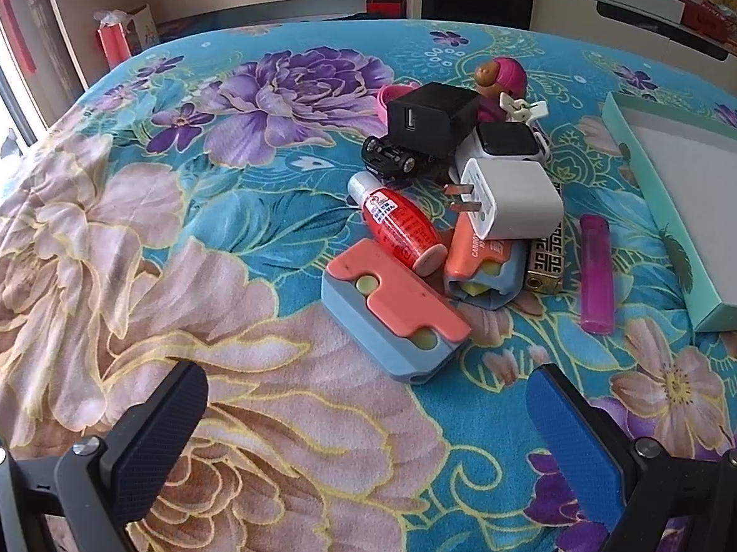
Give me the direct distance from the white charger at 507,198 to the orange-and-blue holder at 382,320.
81 mm

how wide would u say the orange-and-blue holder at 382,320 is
40 mm

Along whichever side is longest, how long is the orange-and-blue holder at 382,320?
Probably 69 mm.

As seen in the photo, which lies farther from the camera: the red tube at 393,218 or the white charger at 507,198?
Probably the red tube.

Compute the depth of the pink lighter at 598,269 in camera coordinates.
Somewhere near 186 mm.

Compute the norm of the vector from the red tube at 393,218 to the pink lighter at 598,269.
Around 119 mm.

